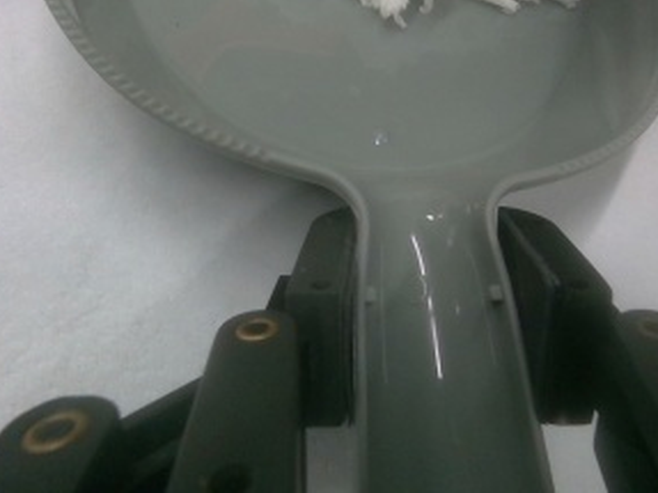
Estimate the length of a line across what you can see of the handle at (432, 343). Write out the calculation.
True size ≈ 2.6 cm
Endpoints: (356, 343), (519, 343)
Size in pixels = 519 - 356 = 163 px
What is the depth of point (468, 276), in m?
0.088
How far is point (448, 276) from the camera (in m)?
0.089
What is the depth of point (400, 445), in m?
0.071
